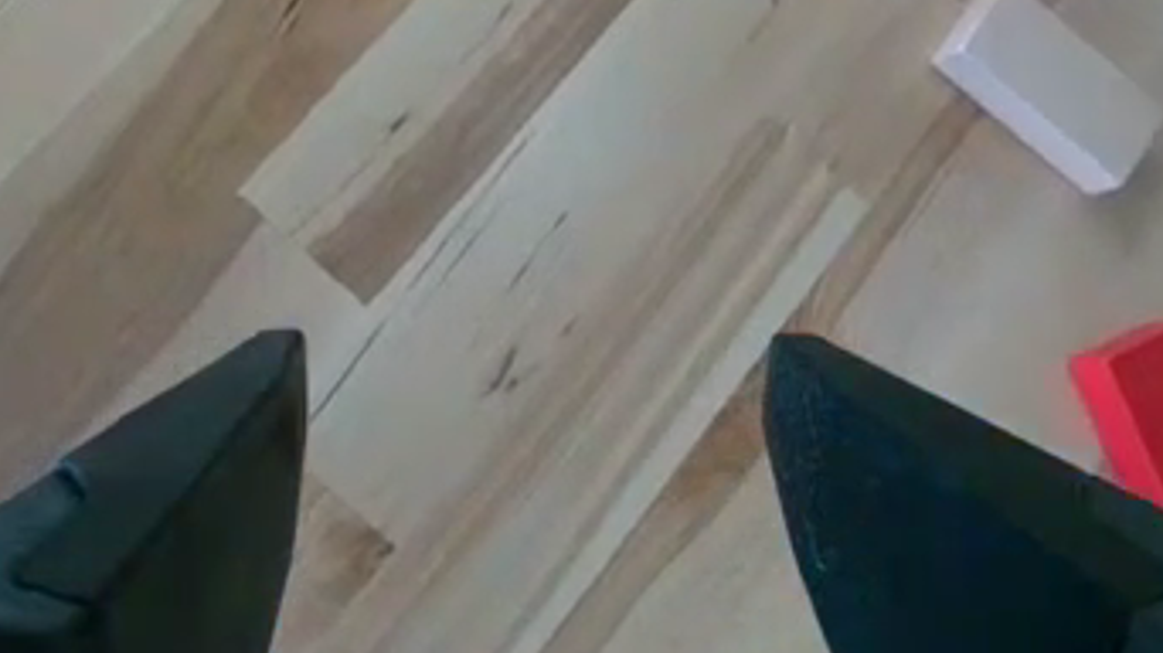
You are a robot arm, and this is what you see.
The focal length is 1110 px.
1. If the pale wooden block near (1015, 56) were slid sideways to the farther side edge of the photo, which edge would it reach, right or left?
left
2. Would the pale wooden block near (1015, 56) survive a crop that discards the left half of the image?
yes
